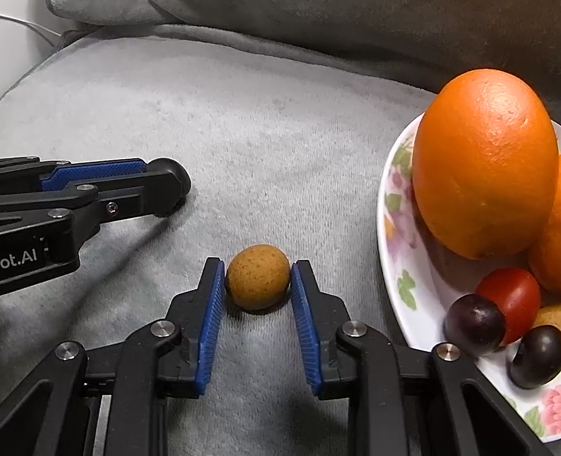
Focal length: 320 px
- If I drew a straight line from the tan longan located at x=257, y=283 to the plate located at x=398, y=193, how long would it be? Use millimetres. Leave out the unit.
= 68
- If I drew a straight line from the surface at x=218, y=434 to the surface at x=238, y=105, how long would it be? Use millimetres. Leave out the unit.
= 192
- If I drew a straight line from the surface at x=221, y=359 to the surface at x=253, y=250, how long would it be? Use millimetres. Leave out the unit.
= 48
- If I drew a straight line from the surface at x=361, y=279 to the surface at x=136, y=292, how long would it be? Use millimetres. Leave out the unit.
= 104
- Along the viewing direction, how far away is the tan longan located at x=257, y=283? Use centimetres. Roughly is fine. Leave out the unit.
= 12
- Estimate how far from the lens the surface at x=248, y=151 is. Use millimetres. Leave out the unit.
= 179
